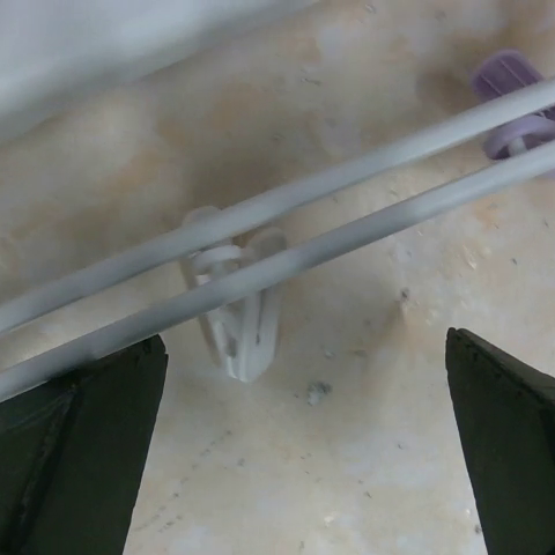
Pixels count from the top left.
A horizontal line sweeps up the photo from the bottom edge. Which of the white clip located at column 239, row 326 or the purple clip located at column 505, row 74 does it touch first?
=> the white clip
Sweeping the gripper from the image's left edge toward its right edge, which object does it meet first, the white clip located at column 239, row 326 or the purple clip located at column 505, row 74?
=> the white clip
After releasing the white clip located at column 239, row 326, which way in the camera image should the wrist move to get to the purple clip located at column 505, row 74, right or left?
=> right
